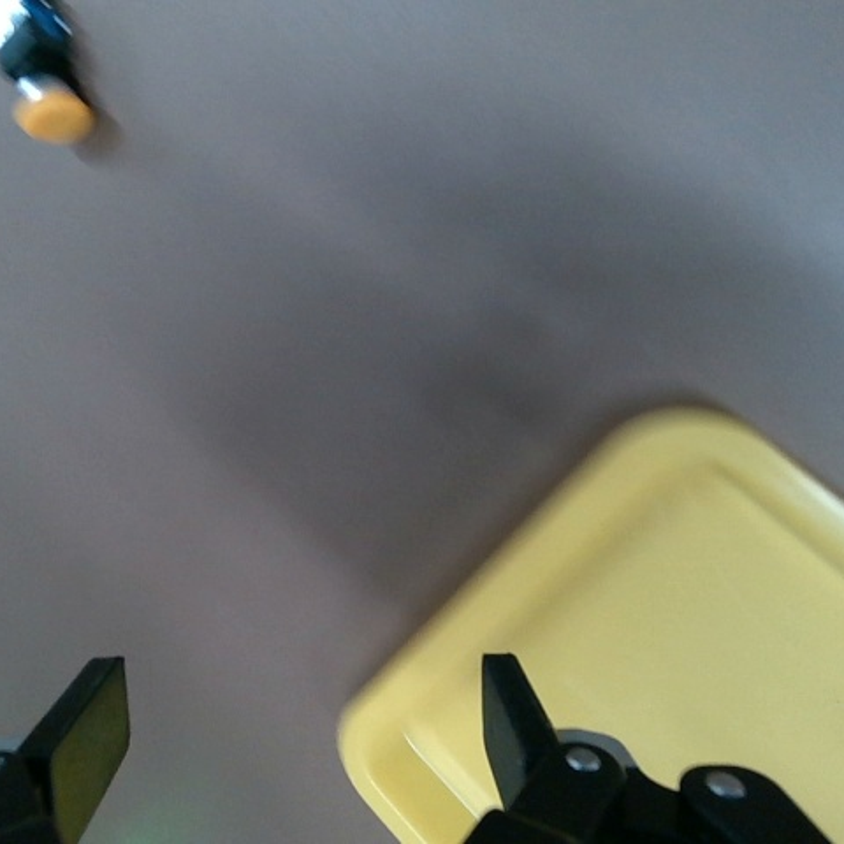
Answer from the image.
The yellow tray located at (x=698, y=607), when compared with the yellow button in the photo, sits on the right.
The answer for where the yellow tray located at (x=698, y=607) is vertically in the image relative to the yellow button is down.
